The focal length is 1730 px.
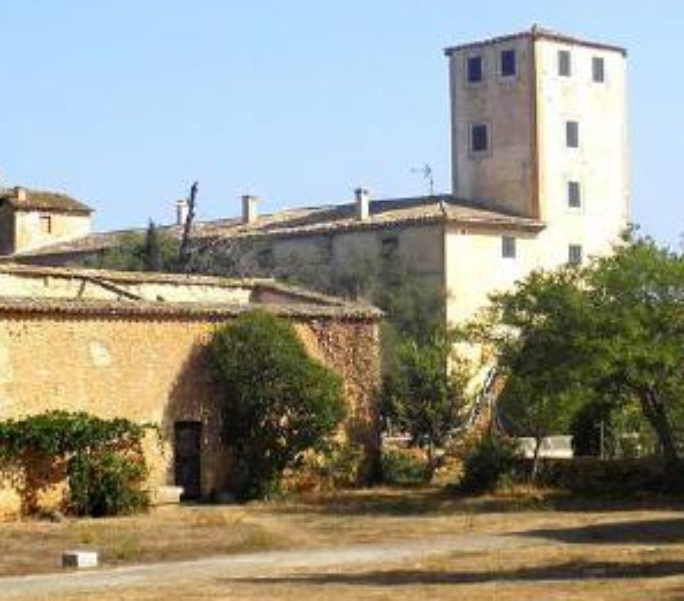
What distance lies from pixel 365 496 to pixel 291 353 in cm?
389

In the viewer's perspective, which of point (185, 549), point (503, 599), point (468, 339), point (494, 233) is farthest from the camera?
point (494, 233)

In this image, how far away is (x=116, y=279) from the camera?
42698 mm

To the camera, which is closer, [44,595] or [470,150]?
[44,595]

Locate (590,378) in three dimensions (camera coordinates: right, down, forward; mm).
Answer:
(5492, 1722, 38674)

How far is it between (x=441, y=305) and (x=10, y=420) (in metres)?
31.3

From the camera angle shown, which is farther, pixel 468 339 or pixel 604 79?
pixel 604 79

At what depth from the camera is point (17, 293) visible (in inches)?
1572

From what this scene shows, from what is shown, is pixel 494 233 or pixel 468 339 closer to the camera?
pixel 468 339

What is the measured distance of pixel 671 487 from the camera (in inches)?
1567

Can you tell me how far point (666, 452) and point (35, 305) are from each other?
1474 cm

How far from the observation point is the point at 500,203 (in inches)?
2909

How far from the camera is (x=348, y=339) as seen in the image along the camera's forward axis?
44600 millimetres

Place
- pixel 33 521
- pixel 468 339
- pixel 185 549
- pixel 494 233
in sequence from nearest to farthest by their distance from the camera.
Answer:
pixel 185 549 < pixel 33 521 < pixel 468 339 < pixel 494 233

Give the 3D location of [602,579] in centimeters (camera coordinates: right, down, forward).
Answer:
(339, 363, 2296)

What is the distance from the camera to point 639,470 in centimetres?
4051

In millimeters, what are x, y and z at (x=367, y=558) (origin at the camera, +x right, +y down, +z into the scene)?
(384, 3985, 26989)

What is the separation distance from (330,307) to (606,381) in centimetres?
840

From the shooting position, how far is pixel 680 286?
128ft

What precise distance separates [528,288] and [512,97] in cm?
3459

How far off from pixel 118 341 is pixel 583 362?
10.4 metres

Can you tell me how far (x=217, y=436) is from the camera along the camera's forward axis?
41.1 meters

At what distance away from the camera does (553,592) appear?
69.9 feet
